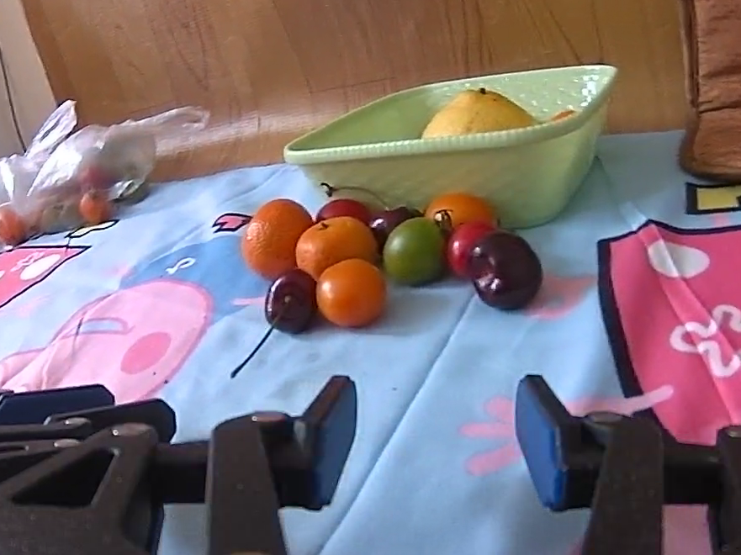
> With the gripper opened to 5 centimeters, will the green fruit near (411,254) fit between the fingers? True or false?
True.
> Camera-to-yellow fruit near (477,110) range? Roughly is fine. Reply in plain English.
Its depth is about 30 centimeters.
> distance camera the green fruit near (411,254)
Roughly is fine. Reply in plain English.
Roughly 26 centimeters from the viewpoint.
